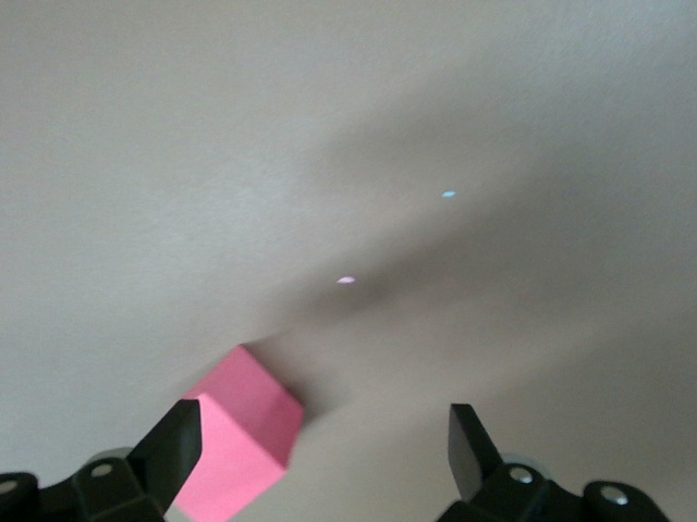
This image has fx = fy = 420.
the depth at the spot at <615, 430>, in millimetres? 265
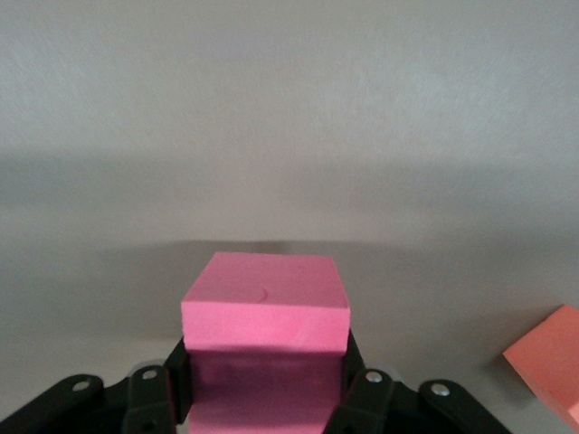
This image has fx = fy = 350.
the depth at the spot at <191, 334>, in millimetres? 129
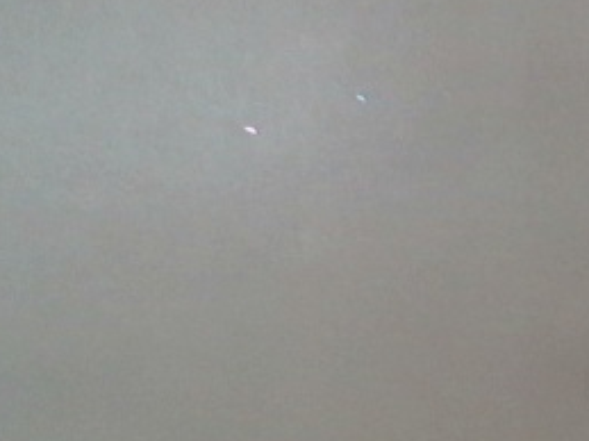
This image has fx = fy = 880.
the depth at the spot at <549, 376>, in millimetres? 570
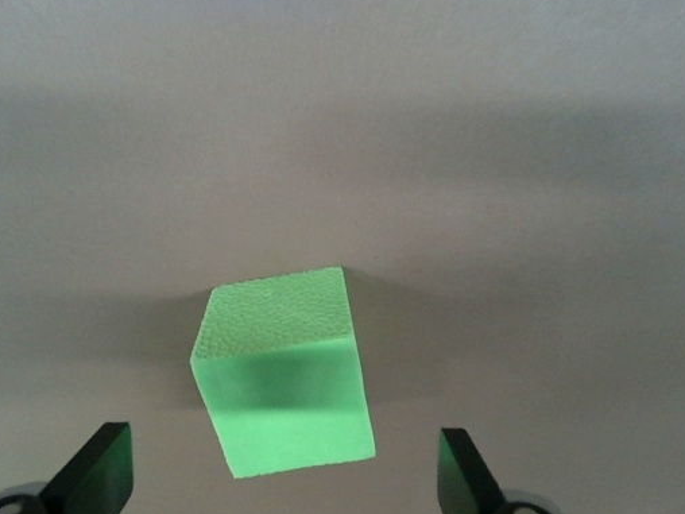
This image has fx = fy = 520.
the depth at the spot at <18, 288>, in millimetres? 231
